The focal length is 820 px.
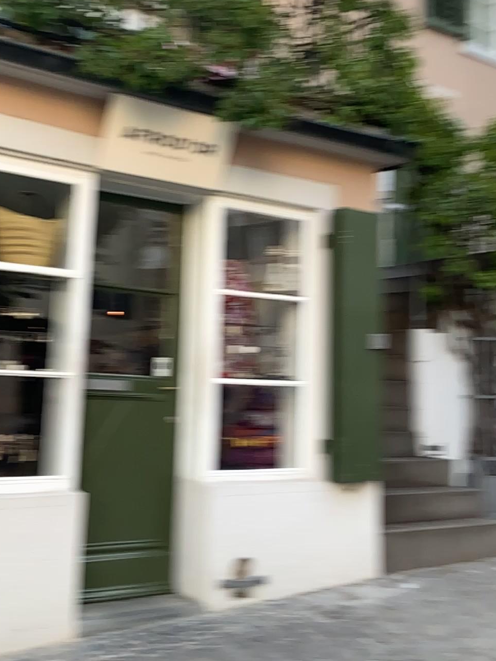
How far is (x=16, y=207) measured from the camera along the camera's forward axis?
4172mm

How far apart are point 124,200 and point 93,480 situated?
161 cm

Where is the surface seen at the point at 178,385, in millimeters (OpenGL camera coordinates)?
(-403, -312, -4763)

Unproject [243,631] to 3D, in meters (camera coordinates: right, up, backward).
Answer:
(-0.02, -1.47, -4.13)

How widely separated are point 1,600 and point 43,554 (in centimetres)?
28

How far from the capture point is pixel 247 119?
4455mm

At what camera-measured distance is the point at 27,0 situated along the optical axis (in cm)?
375

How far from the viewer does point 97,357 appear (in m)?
4.59

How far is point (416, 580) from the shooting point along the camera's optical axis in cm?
504

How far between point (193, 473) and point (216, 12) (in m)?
2.52

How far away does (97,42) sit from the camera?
156 inches

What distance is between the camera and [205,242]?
4.72m

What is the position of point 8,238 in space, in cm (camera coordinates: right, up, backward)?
(-121, 46, -412)

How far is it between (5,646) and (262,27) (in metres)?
3.34

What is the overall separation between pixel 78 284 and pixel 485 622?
2.75 m

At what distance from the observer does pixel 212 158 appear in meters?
4.61

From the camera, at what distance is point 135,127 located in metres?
4.34
